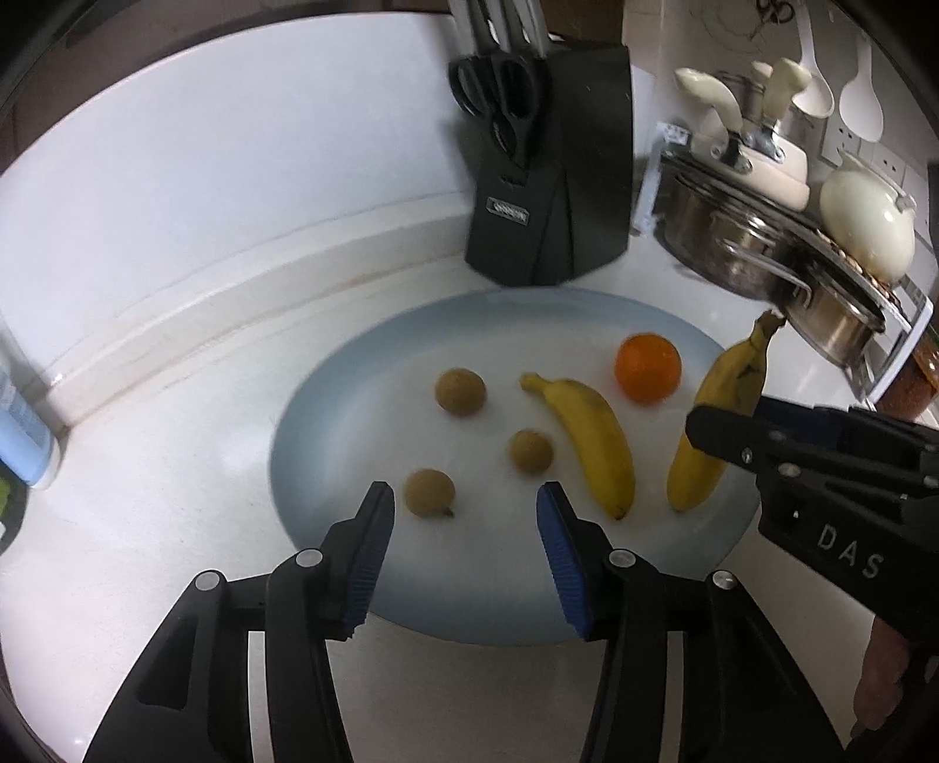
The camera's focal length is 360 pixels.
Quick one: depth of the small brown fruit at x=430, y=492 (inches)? 6.2 in
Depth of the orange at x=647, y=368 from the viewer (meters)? 0.198 m
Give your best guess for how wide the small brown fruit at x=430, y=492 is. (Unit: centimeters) 2.4 cm
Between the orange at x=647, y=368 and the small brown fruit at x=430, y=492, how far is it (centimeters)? 14.5 cm
